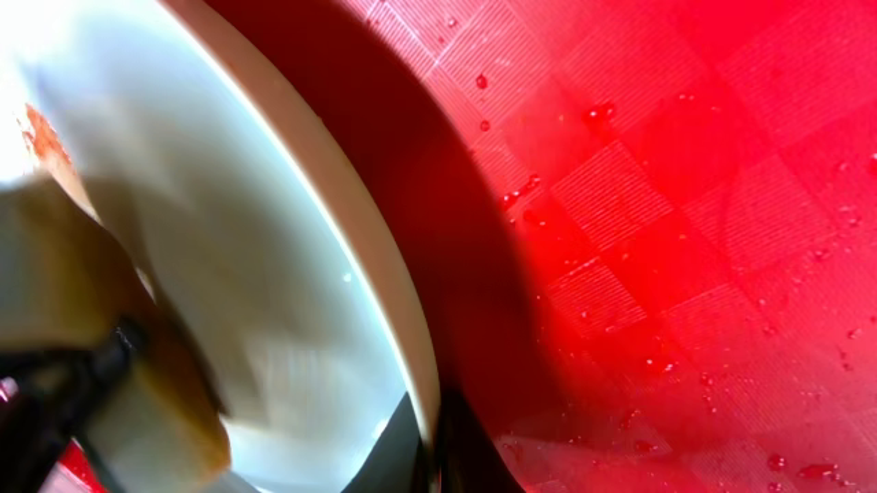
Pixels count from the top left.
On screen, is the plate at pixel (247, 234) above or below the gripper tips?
In the image, the plate at pixel (247, 234) is above the gripper tips.

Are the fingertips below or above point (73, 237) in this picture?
The fingertips appear below point (73, 237) in the picture.

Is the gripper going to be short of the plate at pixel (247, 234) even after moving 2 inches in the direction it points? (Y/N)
N

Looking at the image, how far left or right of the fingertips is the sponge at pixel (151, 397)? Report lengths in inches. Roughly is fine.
Best guess: 3 inches left.

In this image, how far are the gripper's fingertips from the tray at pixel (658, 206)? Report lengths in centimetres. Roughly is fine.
It's 6 centimetres.

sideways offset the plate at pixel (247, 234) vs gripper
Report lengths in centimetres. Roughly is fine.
Probably 4 centimetres left.

